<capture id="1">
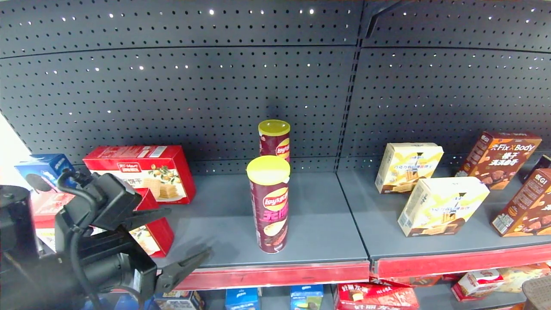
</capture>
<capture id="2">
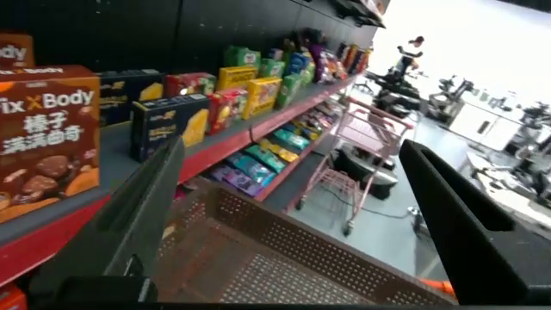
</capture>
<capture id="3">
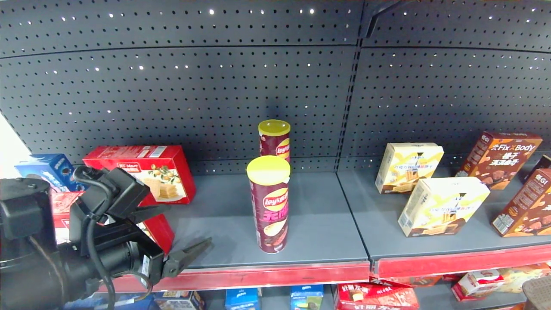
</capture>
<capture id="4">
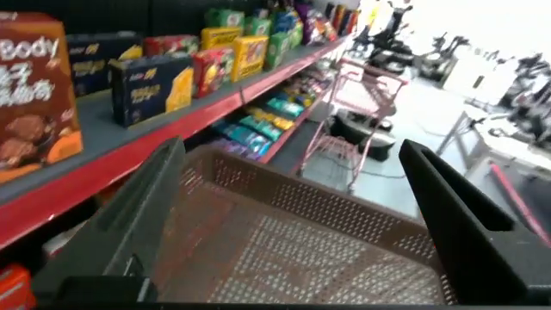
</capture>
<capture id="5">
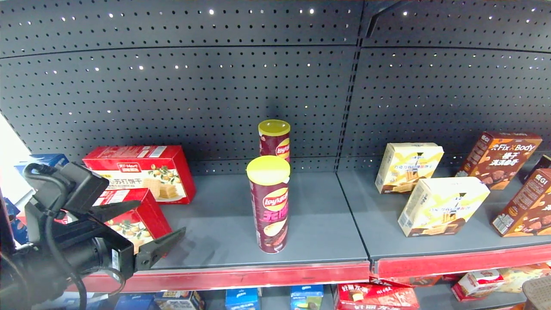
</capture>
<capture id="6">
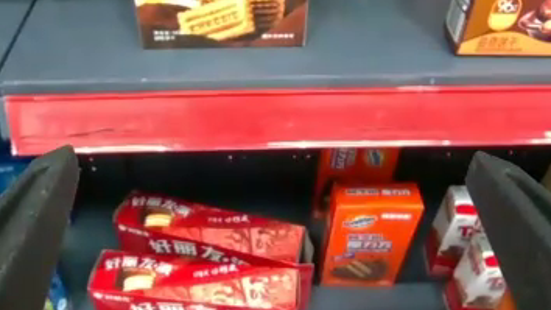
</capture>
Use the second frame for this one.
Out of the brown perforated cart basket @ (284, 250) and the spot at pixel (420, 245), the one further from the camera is the spot at pixel (420, 245).
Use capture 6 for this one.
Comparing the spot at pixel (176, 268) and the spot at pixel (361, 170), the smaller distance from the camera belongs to the spot at pixel (176, 268).
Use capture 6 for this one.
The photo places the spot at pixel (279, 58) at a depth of 14.1 inches.
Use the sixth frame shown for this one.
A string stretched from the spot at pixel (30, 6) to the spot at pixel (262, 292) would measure 14.6 inches.
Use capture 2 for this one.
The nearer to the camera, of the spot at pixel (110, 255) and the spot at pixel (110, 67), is the spot at pixel (110, 255).
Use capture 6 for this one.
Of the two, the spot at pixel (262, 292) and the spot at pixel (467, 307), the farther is the spot at pixel (467, 307).
